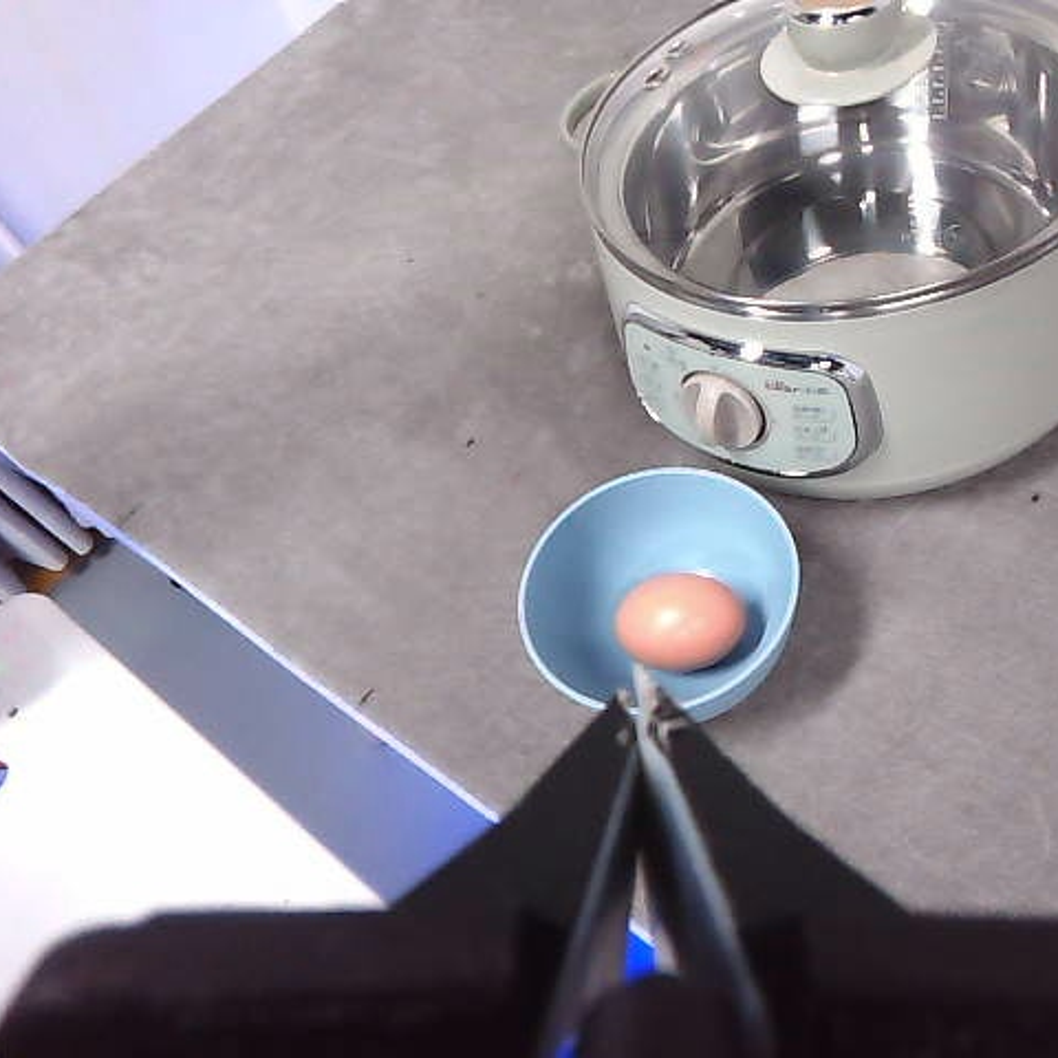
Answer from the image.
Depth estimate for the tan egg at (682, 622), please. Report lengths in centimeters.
42.1 centimeters
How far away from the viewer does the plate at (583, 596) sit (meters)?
0.450 meters
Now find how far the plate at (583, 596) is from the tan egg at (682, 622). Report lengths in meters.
0.054 meters
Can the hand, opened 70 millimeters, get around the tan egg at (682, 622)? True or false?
True
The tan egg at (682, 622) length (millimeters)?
59 millimeters
